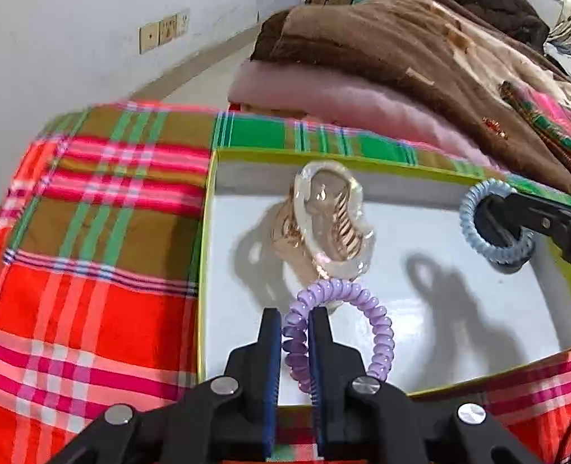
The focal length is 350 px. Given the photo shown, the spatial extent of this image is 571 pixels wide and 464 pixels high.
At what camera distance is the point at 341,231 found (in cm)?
18.1

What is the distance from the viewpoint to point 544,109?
59.9 cm

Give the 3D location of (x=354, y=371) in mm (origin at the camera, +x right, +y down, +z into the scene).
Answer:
(18, 36, 84)

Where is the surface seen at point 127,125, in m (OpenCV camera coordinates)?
(-0.128, -0.085, 0.249)

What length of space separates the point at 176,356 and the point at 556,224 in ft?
0.665

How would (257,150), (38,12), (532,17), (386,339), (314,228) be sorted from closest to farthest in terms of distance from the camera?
(386,339) < (314,228) < (257,150) < (38,12) < (532,17)

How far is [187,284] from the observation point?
18.2 cm

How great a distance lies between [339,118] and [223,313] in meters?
0.315

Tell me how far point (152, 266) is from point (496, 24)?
7.465 feet

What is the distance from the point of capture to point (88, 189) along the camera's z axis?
0.204m

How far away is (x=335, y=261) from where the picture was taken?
166 millimetres

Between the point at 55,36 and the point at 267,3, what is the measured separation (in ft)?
4.000

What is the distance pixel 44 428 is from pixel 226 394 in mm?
121

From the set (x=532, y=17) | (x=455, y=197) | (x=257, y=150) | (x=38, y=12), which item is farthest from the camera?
(x=532, y=17)

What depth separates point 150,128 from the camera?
9.89 inches

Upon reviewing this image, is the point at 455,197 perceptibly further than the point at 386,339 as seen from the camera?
Yes

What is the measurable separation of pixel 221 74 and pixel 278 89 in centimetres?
99.8

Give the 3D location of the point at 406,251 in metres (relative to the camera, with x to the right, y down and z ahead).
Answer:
(0.082, 0.013, 0.224)

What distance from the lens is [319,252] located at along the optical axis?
0.169 m

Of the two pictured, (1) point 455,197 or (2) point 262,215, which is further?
(1) point 455,197

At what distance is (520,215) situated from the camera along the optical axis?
171 millimetres

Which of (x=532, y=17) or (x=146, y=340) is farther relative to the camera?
(x=532, y=17)

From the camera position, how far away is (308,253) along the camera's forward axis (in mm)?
169
